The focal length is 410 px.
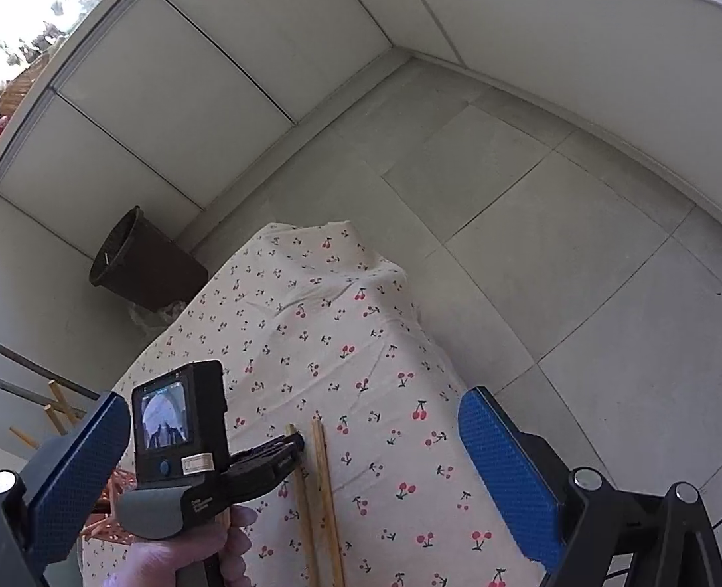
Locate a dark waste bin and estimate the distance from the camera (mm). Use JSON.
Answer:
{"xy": [144, 260], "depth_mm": 981}

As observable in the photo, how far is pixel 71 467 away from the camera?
2.71 inches

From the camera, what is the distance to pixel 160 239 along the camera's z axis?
3.410 feet

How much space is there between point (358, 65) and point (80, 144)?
2.864 ft

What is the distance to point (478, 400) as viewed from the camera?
106mm

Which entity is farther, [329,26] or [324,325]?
[329,26]

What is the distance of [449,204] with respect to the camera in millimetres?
793

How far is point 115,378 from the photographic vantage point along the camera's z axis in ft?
3.21

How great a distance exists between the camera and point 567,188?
64.8 centimetres

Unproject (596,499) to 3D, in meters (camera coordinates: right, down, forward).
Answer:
(0.049, 0.041, 0.065)

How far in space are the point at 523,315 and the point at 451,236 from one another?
222 millimetres

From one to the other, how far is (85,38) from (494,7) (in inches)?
39.43

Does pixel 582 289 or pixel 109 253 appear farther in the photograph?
pixel 109 253

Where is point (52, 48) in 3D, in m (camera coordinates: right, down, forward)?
(-1.056, -0.885, 0.944)

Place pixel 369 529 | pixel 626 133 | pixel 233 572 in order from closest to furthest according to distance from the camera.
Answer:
pixel 233 572 < pixel 369 529 < pixel 626 133

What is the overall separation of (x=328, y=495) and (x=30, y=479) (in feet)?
0.98

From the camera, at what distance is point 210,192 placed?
1.21 metres

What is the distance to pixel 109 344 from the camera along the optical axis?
103.2 cm
